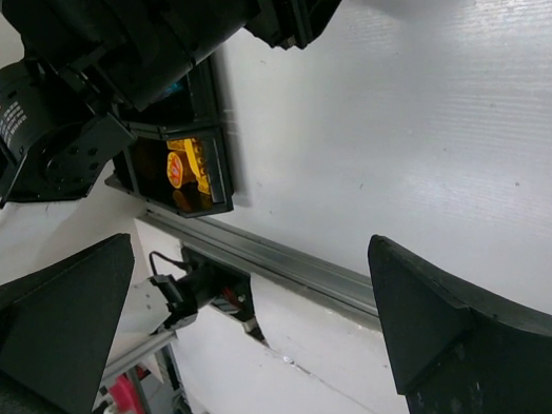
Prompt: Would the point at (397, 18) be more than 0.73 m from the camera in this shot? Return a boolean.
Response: False

